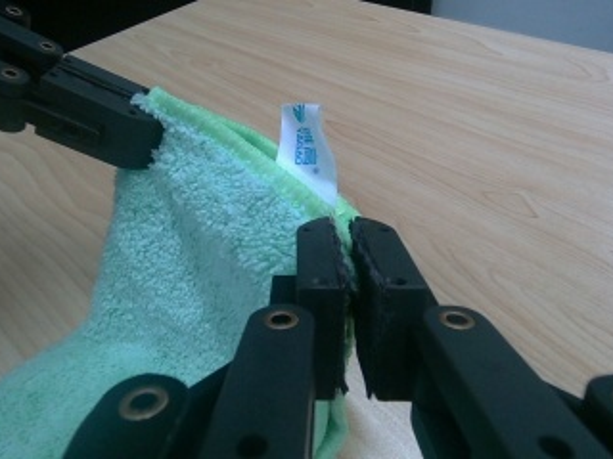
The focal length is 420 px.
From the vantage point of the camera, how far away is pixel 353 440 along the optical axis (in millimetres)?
157

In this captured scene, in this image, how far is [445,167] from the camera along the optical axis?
0.854 feet

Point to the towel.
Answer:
(181, 278)

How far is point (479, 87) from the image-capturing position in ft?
1.057

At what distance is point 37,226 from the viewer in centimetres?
25.9

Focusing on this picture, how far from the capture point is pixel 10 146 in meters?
0.328

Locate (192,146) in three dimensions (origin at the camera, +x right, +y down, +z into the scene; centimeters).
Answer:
(-3.8, -2.8, 14.0)

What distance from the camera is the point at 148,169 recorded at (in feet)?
0.475

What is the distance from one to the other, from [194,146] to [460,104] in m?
0.236

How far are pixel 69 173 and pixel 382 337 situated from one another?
0.291m

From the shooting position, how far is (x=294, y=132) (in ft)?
0.341

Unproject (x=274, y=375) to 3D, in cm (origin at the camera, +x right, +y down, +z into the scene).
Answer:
(-0.4, 2.0, 5.6)

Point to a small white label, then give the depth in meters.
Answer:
[305, 144], 0.103 meters

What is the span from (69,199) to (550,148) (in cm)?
31.4

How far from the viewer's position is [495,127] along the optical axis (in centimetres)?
28.4

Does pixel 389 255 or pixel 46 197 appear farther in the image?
pixel 46 197

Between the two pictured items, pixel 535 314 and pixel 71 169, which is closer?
pixel 535 314

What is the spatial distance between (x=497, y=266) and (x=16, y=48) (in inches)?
8.62

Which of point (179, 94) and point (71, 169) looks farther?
point (179, 94)
